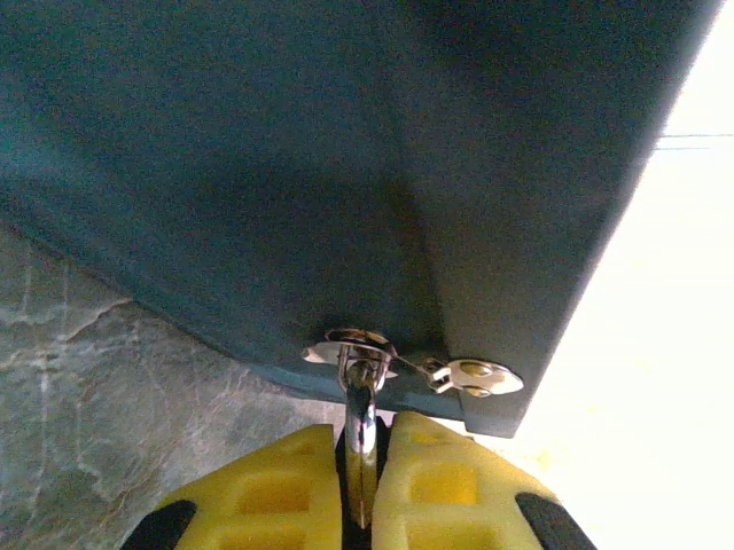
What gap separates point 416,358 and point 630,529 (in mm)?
644

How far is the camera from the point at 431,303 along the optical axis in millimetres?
64

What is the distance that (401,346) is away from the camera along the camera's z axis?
0.080m

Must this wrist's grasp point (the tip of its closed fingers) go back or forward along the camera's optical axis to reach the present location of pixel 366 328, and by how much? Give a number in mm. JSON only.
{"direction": "back", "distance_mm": 17}

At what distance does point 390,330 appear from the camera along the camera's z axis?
75mm

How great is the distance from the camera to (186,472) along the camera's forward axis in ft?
0.338

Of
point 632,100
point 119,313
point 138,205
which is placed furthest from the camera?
point 119,313

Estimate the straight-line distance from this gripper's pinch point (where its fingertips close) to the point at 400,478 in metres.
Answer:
0.026

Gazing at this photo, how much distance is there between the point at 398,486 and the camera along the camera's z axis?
0.066 meters

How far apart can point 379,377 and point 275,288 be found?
0.025 m

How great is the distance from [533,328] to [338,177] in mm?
36

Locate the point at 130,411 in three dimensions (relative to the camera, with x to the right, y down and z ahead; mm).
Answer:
(-44, 26, 86)

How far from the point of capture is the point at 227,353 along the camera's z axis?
4.45 inches

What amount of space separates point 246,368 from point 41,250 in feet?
0.221

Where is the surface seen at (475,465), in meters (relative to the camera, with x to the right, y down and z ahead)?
(0.018, 0.030, 0.070)

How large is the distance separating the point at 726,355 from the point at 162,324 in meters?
0.722

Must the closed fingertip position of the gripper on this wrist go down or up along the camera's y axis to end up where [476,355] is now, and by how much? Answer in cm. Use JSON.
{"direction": "up", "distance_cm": 2.1}

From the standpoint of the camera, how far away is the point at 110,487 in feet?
0.269

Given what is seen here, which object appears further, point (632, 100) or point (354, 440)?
point (354, 440)

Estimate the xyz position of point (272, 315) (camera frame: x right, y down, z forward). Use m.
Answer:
(-0.016, 0.007, 0.081)

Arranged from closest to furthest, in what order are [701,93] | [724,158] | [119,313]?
[119,313] < [701,93] < [724,158]

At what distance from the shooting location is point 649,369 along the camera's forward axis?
1.977ft

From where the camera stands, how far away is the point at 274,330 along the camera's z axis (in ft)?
0.290

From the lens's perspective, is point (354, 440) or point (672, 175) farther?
point (672, 175)

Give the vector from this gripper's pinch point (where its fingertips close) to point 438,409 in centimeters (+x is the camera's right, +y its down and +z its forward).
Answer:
(1.9, -0.1, 2.1)

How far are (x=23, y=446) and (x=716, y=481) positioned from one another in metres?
0.720

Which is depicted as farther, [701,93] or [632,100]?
[701,93]
